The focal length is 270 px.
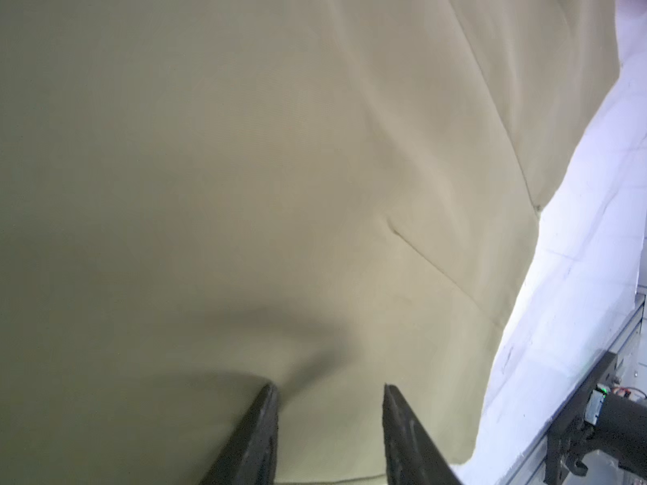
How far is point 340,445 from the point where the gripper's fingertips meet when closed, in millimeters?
39

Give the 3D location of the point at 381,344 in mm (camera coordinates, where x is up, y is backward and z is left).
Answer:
(-43, -122, -26)

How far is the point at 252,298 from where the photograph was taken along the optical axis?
8.7 centimetres

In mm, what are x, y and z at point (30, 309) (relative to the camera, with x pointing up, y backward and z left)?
(-14, -59, 65)

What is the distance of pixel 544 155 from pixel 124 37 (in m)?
0.23

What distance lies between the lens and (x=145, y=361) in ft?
0.24

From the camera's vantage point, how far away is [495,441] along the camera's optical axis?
213mm

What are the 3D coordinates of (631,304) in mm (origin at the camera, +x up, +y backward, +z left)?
(-89, -425, -472)

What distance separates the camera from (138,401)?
7.3 cm

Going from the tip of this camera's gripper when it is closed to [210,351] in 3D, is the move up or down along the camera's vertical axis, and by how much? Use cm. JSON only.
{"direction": "up", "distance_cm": 2.0}

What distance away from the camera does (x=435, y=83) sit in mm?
116

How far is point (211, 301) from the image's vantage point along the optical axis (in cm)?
8.0

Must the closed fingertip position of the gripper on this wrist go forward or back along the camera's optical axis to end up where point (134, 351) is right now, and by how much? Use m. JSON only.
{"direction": "back", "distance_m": 0.024}

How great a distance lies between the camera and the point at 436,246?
0.13 m

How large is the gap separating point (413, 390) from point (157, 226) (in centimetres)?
13.7

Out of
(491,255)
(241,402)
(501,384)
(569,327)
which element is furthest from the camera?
(569,327)

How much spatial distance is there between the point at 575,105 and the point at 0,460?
32.6cm

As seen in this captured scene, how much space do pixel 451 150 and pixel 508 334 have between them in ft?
0.47

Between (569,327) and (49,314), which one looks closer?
(49,314)

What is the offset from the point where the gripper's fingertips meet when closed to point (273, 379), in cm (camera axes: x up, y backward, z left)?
(0.6, 0.1, 1.6)

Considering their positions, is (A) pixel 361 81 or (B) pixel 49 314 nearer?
(B) pixel 49 314

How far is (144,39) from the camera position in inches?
2.48

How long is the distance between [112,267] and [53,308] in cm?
1.4

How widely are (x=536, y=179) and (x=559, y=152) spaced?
3.9cm

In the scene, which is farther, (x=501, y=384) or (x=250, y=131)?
(x=501, y=384)

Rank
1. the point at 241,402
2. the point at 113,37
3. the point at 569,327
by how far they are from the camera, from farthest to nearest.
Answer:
the point at 569,327 > the point at 241,402 > the point at 113,37

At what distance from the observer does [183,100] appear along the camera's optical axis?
0.226 feet
